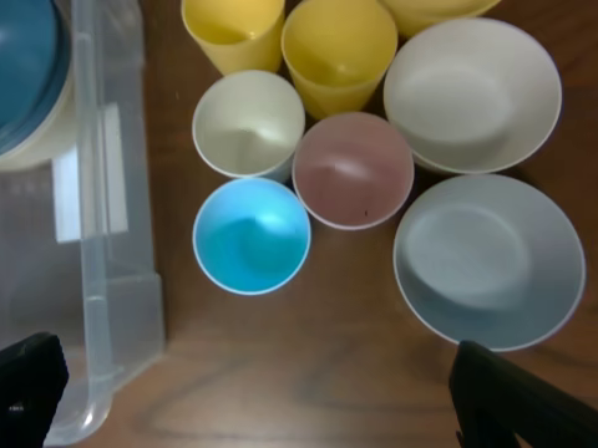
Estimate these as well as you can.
<question>With the photo rotated by one half turn, is the pink cup at (353, 159) to the right or left of the light blue cup at (251, 237)?</question>
<answer>Left.</answer>
<question>If you sort the light blue cup at (251, 237) and the pink cup at (353, 159) by negative x ascending, which is at index 0, the pink cup at (353, 159) or the light blue cup at (251, 237)?</question>
<answer>The pink cup.</answer>
<question>To put the white bowl at (488, 256) at the image centre by sliding the object itself, should it move left or right?</question>
<answer>Left.</answer>
